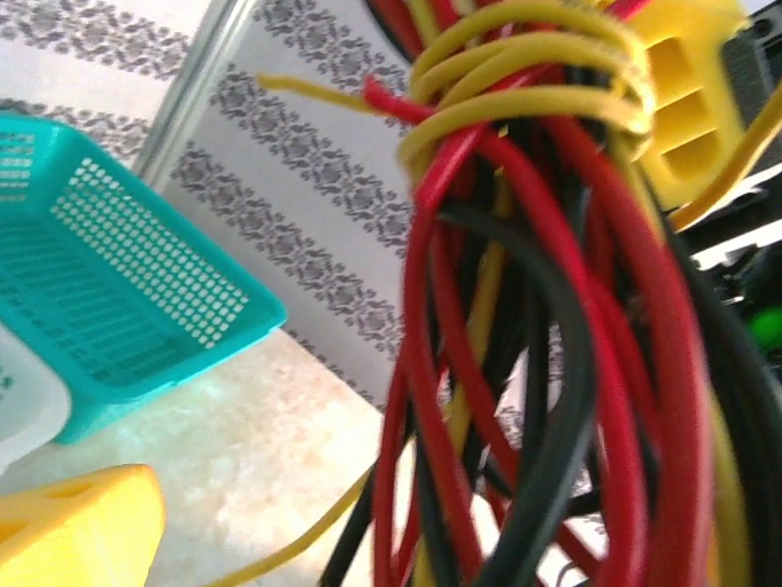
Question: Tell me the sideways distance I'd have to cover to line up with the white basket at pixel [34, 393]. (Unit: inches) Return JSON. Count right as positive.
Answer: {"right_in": -9.5}

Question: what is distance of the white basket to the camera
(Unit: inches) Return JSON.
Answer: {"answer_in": 12.7}

